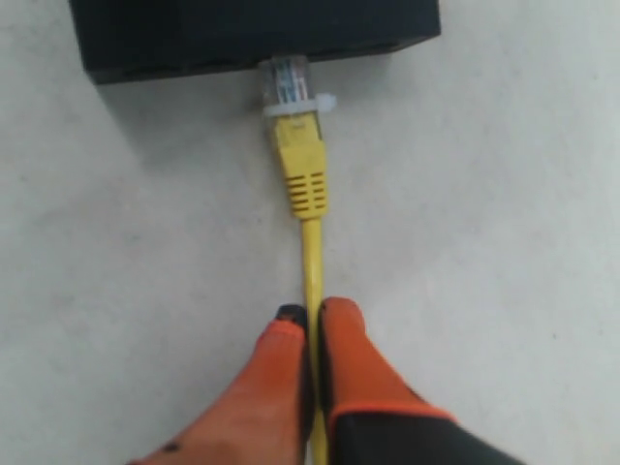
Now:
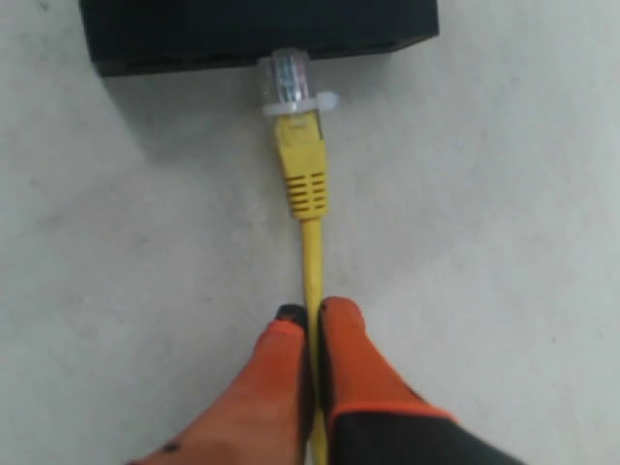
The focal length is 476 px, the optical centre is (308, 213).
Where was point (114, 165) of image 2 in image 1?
[110, 164]
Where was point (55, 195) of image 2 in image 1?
[50, 195]
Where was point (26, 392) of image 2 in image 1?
[22, 395]
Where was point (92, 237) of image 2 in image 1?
[88, 238]
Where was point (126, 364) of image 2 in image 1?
[123, 366]
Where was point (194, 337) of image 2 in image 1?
[192, 338]
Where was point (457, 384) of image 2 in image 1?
[457, 383]
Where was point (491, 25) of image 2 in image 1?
[492, 21]
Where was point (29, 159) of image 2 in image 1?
[23, 159]
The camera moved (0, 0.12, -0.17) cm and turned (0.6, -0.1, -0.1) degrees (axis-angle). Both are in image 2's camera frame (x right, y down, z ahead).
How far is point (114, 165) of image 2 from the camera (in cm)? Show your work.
Match in image 1: (110, 164)
Lens distortion: small
With the camera's turn undone = (110, 164) rotated by (-0.6, 0.1, 0.1) degrees = (111, 169)
Disparity in y = 169 - 165 = 4 px, too small to triangulate
Estimated depth: about 12.3 cm
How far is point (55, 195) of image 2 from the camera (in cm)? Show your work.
Match in image 1: (50, 195)
Lens distortion: small
With the camera's turn undone = (50, 195) rotated by (-0.6, 0.1, 0.1) degrees = (51, 200)
Disparity in y = 200 - 195 = 5 px, too small to triangulate
Estimated depth: about 11.9 cm
